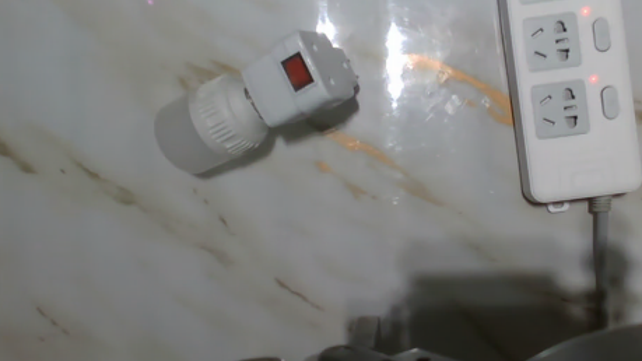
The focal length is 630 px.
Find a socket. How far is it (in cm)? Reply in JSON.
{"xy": [551, 30], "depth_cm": 39.2}
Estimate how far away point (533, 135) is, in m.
0.395
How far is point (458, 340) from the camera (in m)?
0.427
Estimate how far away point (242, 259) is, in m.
0.425
